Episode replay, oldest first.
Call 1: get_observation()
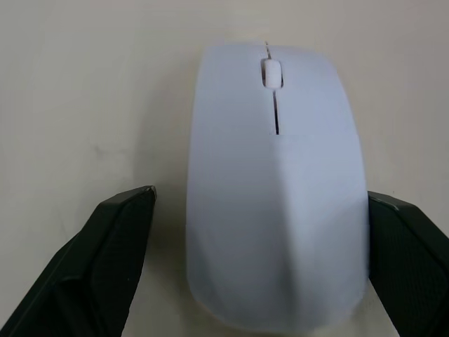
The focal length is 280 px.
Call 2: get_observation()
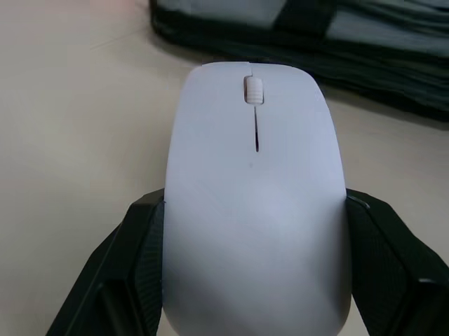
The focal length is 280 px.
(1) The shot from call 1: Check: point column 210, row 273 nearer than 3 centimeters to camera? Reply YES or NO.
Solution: NO.
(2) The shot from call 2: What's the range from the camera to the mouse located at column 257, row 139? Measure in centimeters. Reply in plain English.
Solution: Close to 8.5 centimeters.
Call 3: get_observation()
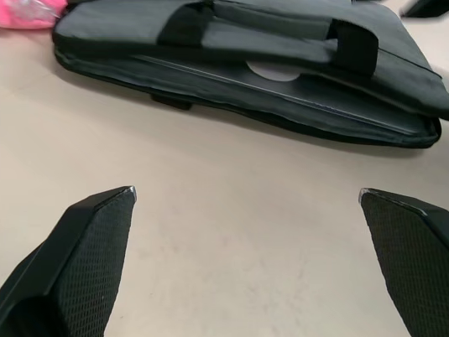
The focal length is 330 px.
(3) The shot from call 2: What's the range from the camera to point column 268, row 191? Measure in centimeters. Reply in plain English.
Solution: Maybe 7.6 centimeters.
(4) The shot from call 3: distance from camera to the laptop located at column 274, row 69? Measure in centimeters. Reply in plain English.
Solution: Depth: 28.4 centimeters.
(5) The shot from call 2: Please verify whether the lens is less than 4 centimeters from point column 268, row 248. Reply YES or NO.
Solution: NO.
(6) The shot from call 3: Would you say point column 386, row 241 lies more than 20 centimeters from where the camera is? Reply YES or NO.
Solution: NO.
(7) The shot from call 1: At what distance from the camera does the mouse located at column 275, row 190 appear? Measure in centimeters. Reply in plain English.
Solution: Close to 7.8 centimeters.
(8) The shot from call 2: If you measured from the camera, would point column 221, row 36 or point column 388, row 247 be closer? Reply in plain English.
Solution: Point column 388, row 247.
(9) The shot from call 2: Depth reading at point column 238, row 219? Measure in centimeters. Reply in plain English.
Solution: It's about 7.2 centimeters away.
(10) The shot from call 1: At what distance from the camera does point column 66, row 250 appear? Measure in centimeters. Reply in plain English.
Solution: It's roughly 6.3 centimeters from the lens.
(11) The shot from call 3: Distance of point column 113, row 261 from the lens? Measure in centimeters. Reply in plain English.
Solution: 8.2 centimeters from the camera.
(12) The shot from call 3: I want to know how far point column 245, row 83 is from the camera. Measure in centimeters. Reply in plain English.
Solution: Its depth is about 28.2 centimeters.
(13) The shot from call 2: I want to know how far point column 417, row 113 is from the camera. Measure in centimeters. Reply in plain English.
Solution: It's roughly 21.3 centimeters from the lens.
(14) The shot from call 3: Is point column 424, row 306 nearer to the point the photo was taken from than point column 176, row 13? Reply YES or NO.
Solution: YES.
